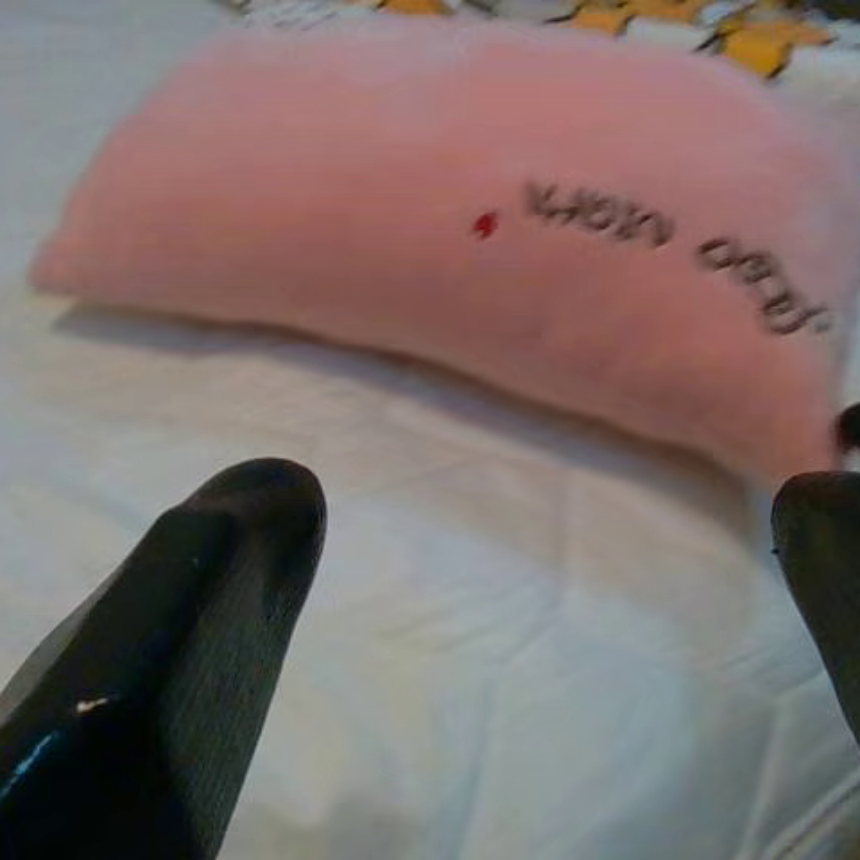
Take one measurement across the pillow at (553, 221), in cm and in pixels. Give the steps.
Real span ≈ 32.1 cm
Endpoints: (138, 111), (852, 300)
Apparent span = √((852 - 138)² + (300 - 111)²) = 739 px
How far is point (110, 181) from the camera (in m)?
0.321
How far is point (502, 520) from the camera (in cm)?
30.6
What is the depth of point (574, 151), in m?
0.287
